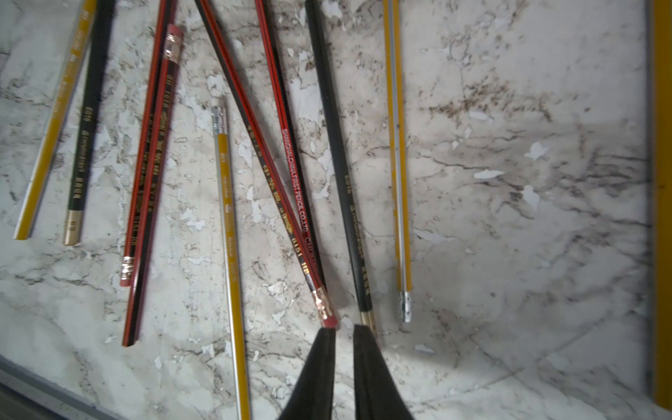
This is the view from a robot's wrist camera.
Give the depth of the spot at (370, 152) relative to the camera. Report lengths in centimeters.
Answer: Approximately 12.3 cm.
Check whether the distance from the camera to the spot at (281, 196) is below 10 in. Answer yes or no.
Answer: Yes.
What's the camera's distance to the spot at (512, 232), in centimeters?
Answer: Approximately 11.0 cm.
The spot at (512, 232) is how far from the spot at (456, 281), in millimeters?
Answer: Approximately 33 mm.
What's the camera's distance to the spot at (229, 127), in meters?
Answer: Approximately 0.139 m.
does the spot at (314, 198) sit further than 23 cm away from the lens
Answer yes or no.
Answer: No.
